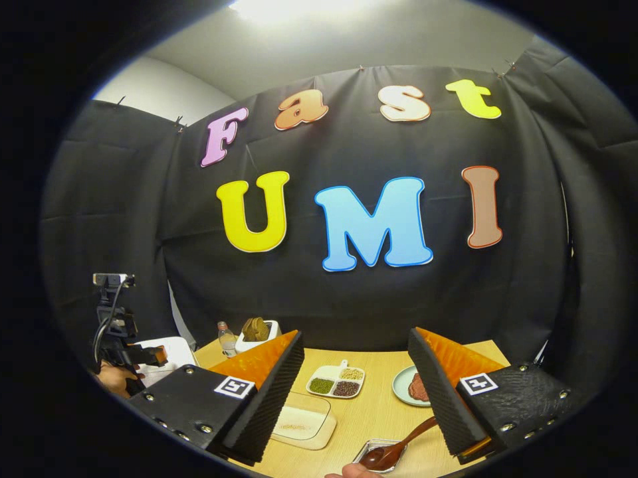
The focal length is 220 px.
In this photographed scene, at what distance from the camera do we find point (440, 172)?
55.7 centimetres

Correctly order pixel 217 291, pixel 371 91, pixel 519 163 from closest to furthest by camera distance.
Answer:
pixel 519 163
pixel 371 91
pixel 217 291

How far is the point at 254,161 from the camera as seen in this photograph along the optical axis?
2.494ft

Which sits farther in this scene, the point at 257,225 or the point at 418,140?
the point at 257,225

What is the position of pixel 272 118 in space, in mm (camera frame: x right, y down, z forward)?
(-219, -570, 754)

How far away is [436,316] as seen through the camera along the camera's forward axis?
1.810 feet

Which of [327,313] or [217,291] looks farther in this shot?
[217,291]

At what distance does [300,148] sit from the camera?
0.702 meters

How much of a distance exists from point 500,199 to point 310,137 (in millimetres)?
699

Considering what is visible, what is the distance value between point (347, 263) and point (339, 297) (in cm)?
12.7

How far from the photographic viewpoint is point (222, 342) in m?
0.528

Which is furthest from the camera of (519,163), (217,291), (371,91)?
(217,291)

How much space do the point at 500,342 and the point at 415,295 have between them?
426 mm

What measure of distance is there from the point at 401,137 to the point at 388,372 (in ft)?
2.718

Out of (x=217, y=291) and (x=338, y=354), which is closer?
(x=338, y=354)

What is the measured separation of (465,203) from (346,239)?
396 mm

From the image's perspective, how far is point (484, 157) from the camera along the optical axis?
1.650ft

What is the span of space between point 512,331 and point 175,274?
54.92 inches

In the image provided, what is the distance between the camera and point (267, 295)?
72.5 cm

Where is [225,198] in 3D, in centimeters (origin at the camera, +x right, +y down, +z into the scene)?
(-37.6, -17.9, 78.0)

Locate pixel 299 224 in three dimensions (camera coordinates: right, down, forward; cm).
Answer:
(-6.4, -5.2, 68.9)

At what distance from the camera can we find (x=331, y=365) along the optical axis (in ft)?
1.801

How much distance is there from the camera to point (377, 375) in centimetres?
46.0
